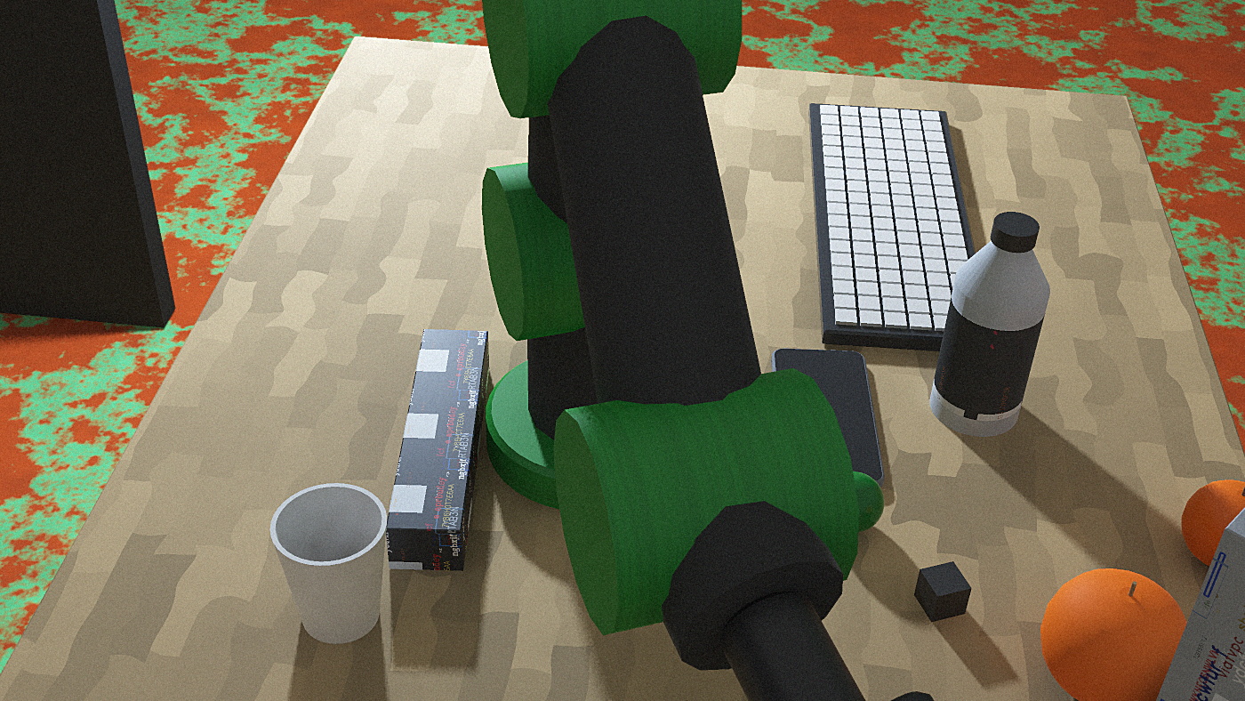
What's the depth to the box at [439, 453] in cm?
97.0 centimeters.
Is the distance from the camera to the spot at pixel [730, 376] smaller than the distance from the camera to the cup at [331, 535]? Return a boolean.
True
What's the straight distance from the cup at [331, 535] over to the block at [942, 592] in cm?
37.6 centimeters.
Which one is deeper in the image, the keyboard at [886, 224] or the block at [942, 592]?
The keyboard.
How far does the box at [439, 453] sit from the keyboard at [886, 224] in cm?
46.6 centimeters.
